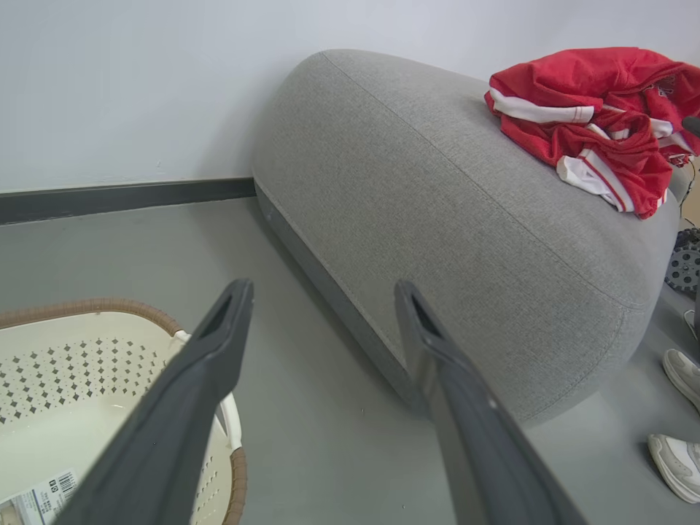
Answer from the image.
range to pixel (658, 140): 394 mm
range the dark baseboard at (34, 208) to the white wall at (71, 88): 173 mm
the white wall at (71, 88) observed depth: 375 mm
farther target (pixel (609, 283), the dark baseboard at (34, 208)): the dark baseboard at (34, 208)
